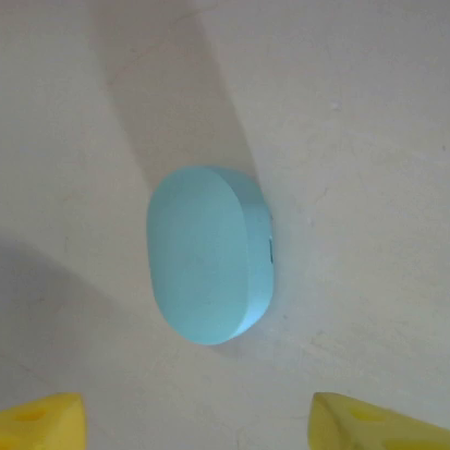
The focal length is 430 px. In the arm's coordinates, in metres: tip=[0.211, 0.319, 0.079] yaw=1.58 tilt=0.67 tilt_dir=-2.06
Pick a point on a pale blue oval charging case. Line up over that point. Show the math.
Pale blue oval charging case: pixel (210, 254)
Spot straight below the gripper: (306, 334)
Offset right in the picture: about -0.023 m
Offset up in the picture: about 0.029 m
Picture right, in the arm's axes = (cos(yaw), sin(yaw)) = (cos(1.58), sin(1.58)) = (-0.009, 1.000)
Picture up, in the arm's axes = (-sin(yaw), cos(yaw)) = (-1.000, -0.009)
Move = offset right * picture right + offset up * picture up = -0.023 * (-0.009, 1.000) + 0.029 * (-1.000, -0.009) = (-0.029, -0.023) m
Target = tip + move = (0.211, 0.319) + (-0.029, -0.023) = (0.182, 0.296) m
Length of the move = sqrt((-0.029)^2 + (-0.023)^2) = 0.037 m
Lined up before the move (within 0.02 m)? 0.037 >= 0.02, so no
